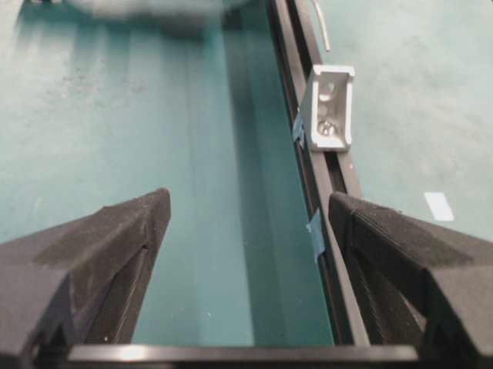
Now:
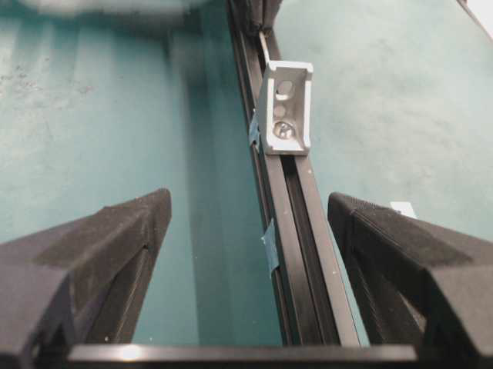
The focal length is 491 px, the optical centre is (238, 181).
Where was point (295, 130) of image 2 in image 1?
[337, 128]
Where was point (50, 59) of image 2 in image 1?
[105, 61]
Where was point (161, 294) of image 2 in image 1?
[217, 276]
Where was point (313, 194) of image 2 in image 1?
[355, 188]
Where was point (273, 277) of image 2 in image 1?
[319, 261]
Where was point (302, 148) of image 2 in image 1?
[344, 145]
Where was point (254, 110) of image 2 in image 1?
[298, 109]
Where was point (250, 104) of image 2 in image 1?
[294, 104]
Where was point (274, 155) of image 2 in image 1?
[318, 151]
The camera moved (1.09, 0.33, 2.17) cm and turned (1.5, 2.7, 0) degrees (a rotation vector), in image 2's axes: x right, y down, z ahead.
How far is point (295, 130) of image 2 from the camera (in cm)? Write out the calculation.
Match in image 1: (337, 128)
Lens distortion: small
Corrected for the turn = (337, 128) rotated by (-1.5, -2.7, 0) degrees = (313, 141)
Shift in x = 313 - 295 = 18 px
Pixels from centre = 313 - 238 = 75 px
Depth = (focal length * move right - pixels from centre * move ahead) / shift = (491 * 1.09 - 75 * 2.17) / 18 = (535.19 - 162.75) / 18 = 372.44 / 18 = 20.7 cm
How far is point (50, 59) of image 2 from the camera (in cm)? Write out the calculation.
Match in image 1: (105, 61)
Lens distortion: small
Corrected for the turn = (105, 61) rotated by (-1.5, -2.7, 0) degrees = (81, 73)
Shift in x = 81 - 50 = 31 px
Pixels from centre = 81 - 238 = -157 px
Depth = (focal length * move right - pixels from centre * move ahead) / shift = (491 * 1.09 - (-157) * 2.17) / 31 = (535.19 - (-340.69)) / 31 = 875.88 / 31 = 28.3 cm
